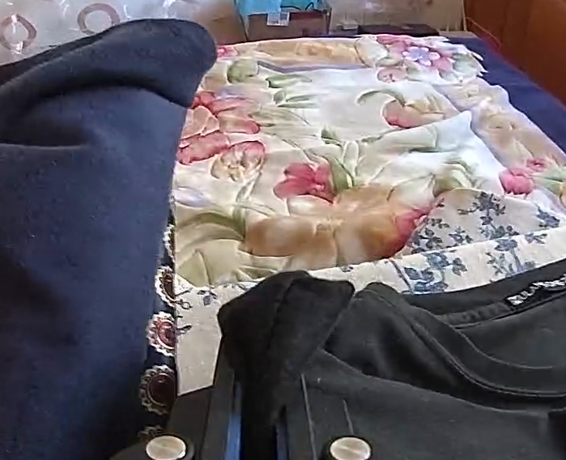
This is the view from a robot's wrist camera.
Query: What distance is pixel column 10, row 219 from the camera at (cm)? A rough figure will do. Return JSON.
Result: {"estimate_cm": 11}
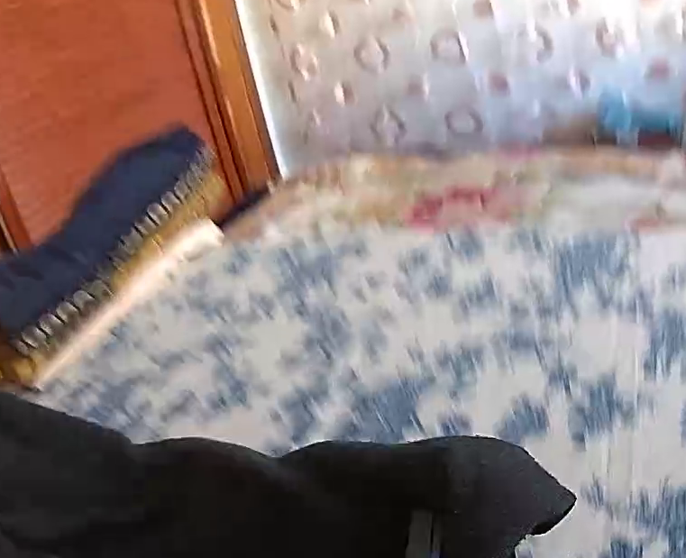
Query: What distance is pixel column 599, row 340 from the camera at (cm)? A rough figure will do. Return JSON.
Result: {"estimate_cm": 29}
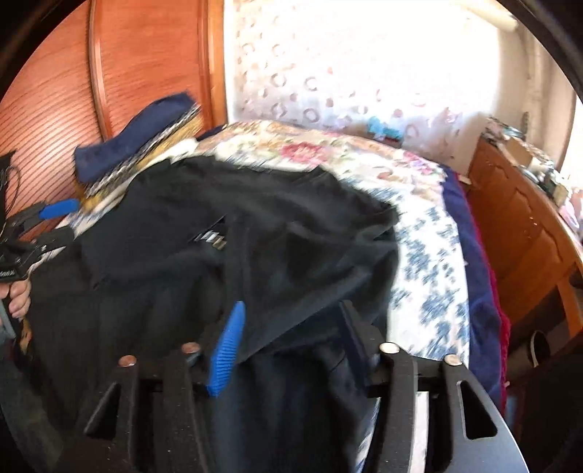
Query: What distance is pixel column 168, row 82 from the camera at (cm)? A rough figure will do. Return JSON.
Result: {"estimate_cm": 75}
